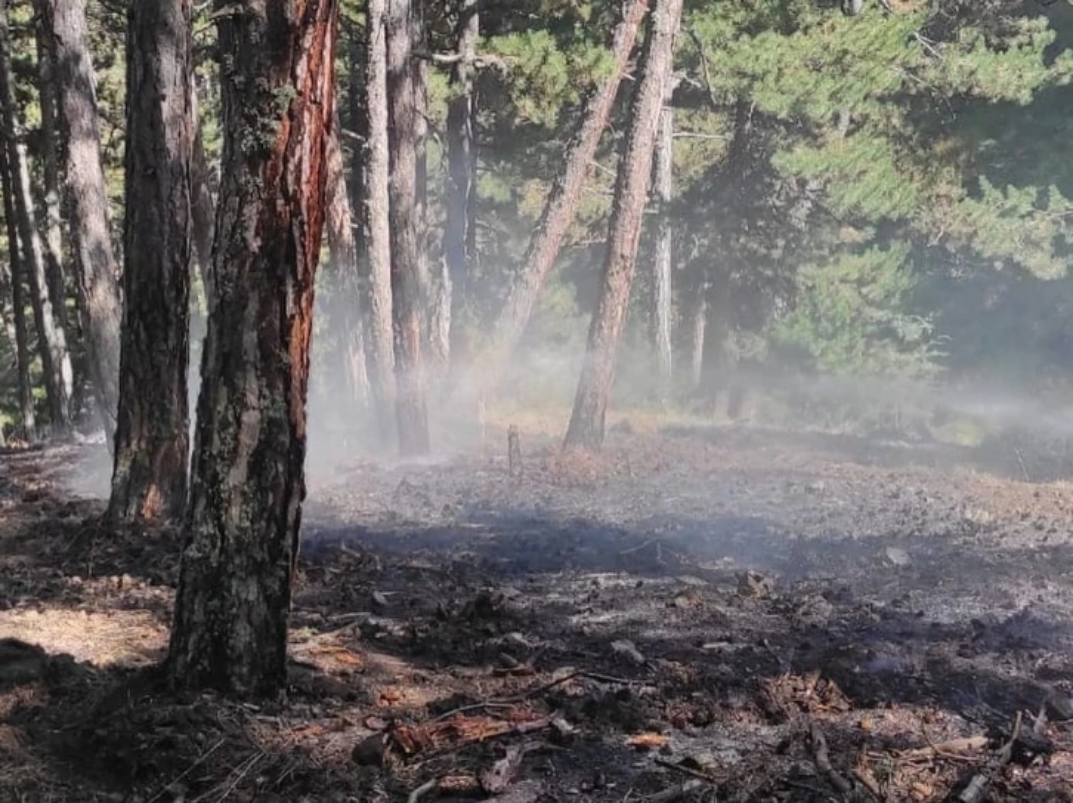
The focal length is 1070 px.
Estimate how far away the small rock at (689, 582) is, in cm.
889.8
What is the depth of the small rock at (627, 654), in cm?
653.9
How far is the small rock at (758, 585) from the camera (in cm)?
850.0
